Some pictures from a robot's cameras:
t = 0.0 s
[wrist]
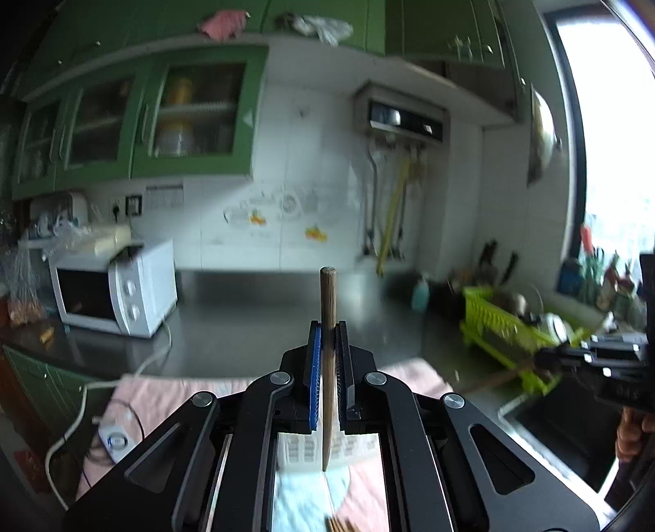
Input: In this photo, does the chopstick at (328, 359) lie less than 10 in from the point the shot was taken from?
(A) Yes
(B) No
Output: A
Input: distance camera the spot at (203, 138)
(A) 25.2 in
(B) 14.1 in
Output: A
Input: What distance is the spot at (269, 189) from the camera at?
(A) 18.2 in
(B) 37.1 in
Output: B
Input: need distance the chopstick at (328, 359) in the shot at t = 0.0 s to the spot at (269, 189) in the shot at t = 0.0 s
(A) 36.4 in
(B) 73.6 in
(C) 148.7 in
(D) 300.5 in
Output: A
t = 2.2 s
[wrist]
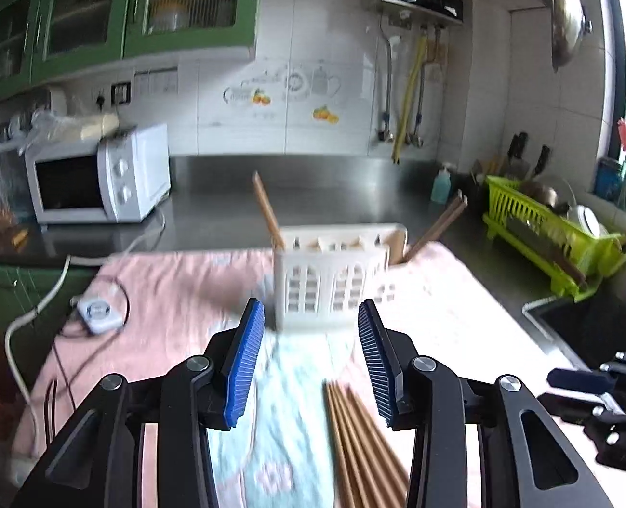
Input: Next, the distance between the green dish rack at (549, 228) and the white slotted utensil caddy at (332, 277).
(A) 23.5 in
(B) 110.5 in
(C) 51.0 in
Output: A
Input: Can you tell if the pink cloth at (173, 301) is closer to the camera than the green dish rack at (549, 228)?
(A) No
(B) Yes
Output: B
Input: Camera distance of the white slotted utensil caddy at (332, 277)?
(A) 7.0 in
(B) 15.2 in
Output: B
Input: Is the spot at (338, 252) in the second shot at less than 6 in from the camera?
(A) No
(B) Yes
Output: A
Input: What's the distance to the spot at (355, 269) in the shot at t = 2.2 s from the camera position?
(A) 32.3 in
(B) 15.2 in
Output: B
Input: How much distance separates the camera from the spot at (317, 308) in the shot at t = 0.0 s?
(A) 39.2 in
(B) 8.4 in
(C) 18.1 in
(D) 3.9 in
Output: A
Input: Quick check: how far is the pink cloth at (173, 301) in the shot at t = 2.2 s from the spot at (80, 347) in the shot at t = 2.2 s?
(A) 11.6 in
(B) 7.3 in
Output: B
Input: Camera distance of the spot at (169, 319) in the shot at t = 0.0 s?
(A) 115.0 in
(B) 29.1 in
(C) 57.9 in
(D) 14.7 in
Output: B
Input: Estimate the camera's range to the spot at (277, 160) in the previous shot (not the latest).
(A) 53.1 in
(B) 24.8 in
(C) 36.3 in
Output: C
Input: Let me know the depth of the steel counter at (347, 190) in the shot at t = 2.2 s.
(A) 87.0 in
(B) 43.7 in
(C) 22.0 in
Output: B
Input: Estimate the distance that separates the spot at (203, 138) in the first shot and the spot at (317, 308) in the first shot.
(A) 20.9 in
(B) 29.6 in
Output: B
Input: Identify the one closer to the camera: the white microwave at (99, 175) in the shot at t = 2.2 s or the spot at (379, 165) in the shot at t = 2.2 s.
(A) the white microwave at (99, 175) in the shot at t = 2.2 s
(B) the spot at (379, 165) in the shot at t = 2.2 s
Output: A
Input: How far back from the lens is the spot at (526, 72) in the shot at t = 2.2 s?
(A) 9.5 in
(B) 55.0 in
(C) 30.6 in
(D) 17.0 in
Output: C
